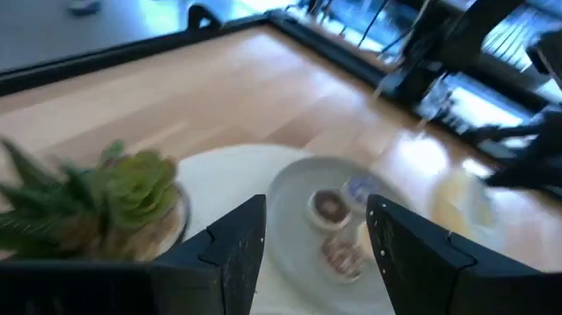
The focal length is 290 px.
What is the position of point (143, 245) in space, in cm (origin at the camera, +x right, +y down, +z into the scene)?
(-10.0, 6.4, 21.0)

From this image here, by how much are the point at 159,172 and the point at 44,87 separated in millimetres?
266

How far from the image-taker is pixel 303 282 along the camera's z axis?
0.905ft

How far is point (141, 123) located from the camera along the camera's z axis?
371mm

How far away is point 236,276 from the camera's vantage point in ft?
0.212

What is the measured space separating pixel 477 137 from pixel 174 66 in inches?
22.85

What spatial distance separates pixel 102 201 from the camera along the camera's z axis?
19.7 cm

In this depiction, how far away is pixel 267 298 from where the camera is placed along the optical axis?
264 mm

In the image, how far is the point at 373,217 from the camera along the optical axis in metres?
0.095

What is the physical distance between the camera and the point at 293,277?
28.0 cm

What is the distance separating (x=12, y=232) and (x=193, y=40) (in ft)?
1.511

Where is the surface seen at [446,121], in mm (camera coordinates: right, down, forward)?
(337, -74, 580)

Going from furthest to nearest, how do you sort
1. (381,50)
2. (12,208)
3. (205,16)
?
1. (381,50)
2. (205,16)
3. (12,208)

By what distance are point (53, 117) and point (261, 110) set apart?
0.269 metres

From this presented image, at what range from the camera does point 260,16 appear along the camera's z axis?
670mm

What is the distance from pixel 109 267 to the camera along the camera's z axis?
0.035 meters

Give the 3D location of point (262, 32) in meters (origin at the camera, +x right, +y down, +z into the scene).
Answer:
(-0.041, -0.285, 0.658)

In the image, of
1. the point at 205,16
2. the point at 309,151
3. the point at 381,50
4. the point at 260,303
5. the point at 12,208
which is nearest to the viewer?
the point at 12,208

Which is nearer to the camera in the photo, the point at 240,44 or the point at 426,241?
the point at 426,241

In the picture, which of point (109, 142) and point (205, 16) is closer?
point (109, 142)

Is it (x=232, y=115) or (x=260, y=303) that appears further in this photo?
(x=232, y=115)

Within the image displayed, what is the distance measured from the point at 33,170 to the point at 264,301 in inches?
7.98

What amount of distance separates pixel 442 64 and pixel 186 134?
0.455 m
